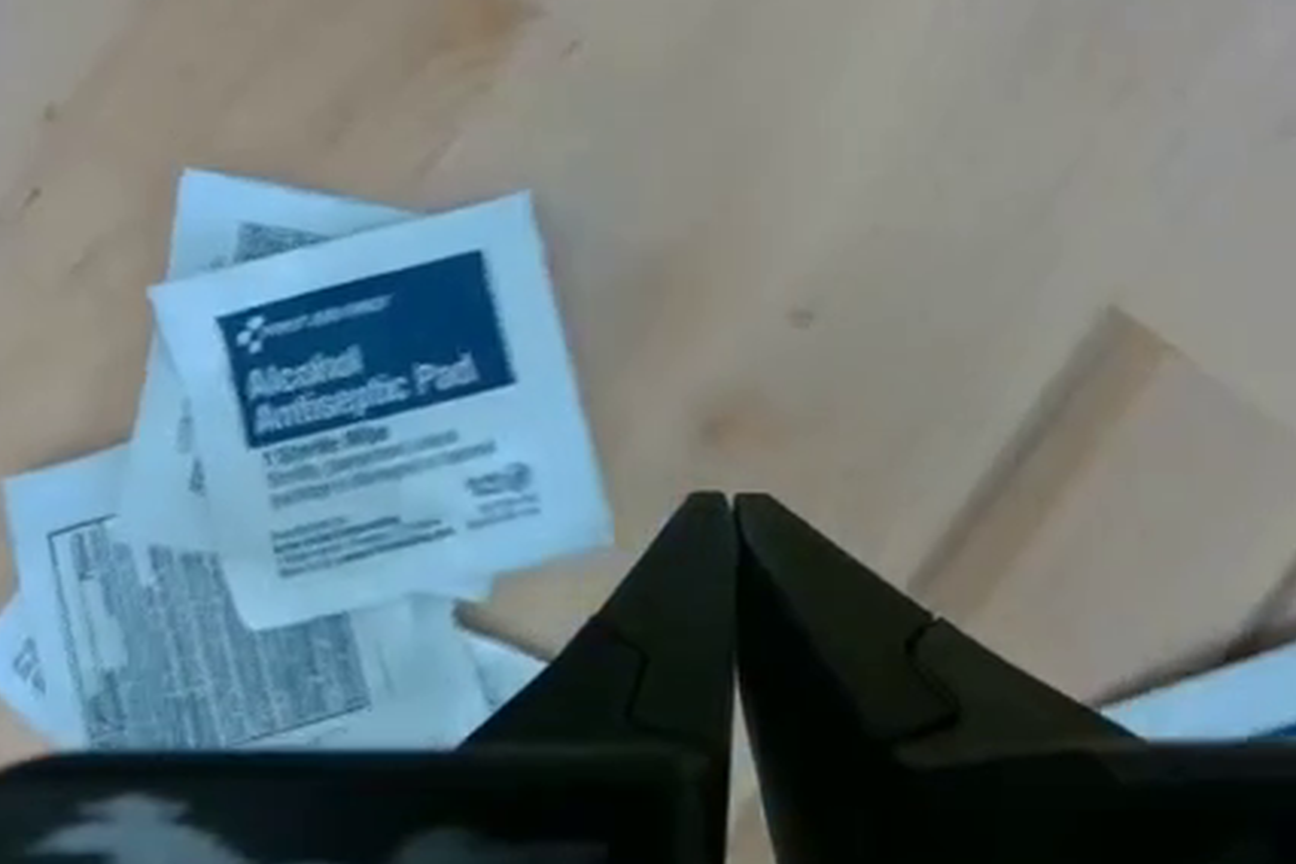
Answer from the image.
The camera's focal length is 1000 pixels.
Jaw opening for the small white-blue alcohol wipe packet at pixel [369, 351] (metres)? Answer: 0.051 m.
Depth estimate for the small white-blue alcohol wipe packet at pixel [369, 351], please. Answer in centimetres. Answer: 13.4 cm.
